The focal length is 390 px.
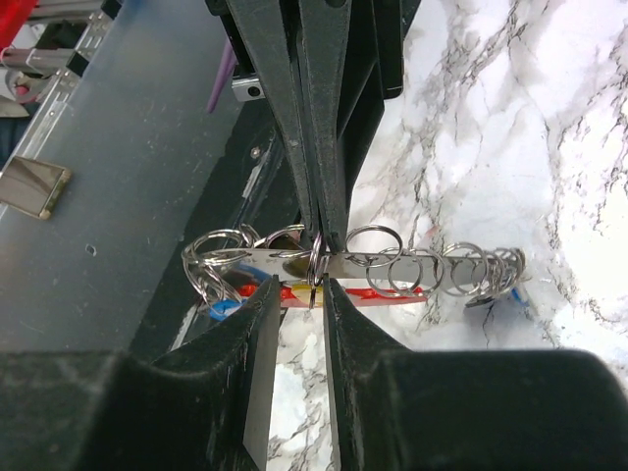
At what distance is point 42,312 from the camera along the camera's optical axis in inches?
18.37

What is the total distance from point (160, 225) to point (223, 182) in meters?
0.089

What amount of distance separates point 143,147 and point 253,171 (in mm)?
192

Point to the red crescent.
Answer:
(353, 293)

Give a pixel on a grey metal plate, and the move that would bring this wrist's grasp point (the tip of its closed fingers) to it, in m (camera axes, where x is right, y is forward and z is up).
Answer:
[108, 196], offset (-0.259, 0.339, 0.072)

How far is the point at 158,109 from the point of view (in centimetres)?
50.5

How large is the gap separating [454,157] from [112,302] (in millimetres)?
377

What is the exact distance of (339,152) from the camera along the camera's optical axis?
133 millimetres

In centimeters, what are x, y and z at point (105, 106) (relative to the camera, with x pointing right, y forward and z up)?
(-31.4, 56.7, 19.5)

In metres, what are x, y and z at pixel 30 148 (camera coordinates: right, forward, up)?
(-0.467, 0.622, 0.145)

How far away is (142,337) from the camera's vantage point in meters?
0.382

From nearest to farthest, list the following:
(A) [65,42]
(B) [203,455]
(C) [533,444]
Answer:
(C) [533,444]
(B) [203,455]
(A) [65,42]

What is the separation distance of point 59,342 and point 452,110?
0.480 m

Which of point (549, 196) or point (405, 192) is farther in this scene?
point (405, 192)

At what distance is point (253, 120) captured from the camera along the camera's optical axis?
418mm

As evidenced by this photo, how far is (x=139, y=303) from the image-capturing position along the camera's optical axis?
0.400m

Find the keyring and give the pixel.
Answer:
(392, 265)

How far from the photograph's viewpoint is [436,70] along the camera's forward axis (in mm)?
343

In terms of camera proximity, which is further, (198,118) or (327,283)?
(198,118)

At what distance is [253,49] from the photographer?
0.400 feet
